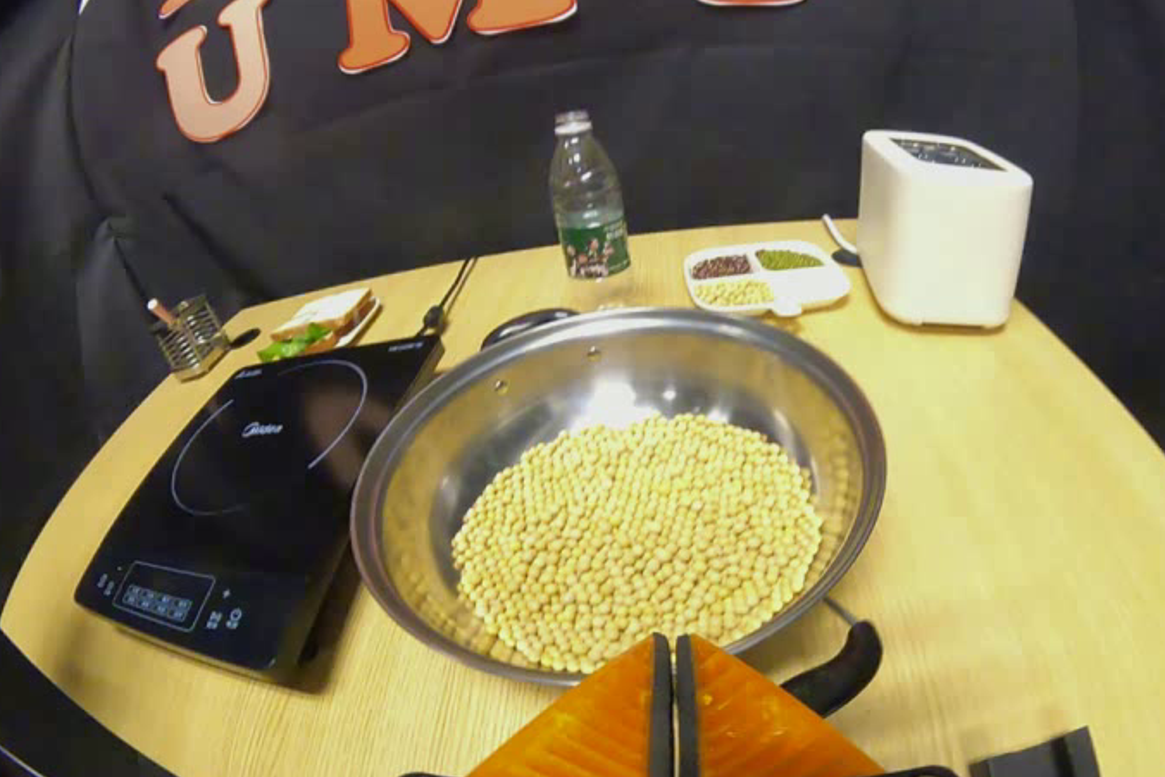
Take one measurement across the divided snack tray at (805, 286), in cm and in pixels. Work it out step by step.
Real size ~ 16.2 cm
Opposite edges: (685, 278), (847, 278)
Size in pixels = 847 - 685 = 162 px
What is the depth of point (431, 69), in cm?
57.9
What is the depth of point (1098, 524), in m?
0.239
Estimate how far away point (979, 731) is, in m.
0.167
